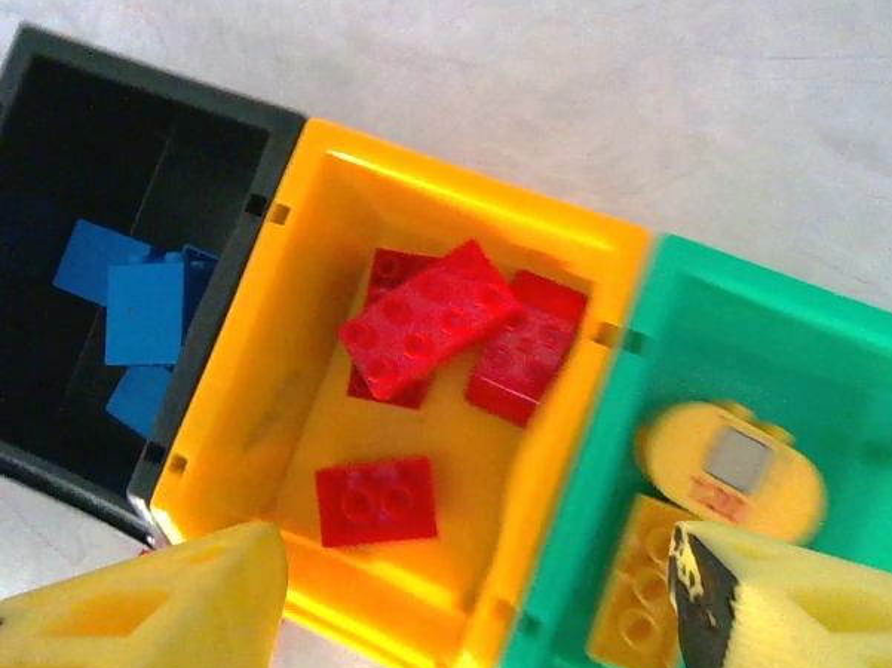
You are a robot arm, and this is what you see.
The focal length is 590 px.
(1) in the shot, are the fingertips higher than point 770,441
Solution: No.
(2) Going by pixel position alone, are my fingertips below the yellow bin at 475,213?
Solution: Yes.
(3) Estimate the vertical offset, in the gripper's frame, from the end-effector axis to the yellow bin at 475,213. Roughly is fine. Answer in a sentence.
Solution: The gripper's vertical error to the yellow bin at 475,213, expressed in its own frame, is 1 inch up.
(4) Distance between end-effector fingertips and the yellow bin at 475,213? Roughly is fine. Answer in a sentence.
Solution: The separation between the fingertips and the yellow bin at 475,213 measures 5 inches.
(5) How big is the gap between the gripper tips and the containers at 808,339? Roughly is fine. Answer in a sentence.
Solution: The distance separating the containers at 808,339 from the fingertips is 6 inches.
